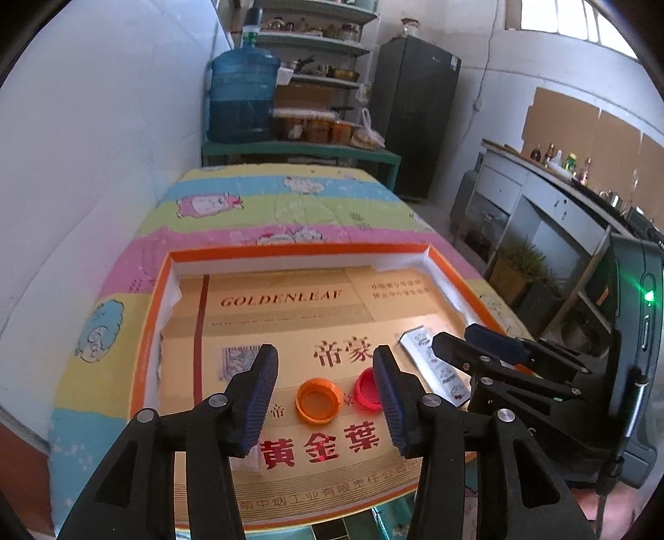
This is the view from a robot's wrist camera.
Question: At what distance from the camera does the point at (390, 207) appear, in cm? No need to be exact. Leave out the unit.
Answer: 48

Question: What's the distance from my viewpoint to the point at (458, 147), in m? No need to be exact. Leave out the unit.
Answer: 1.83

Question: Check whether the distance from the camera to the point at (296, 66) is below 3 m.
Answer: yes

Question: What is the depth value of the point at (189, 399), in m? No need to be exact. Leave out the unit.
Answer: 0.14

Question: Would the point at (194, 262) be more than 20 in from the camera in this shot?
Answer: no

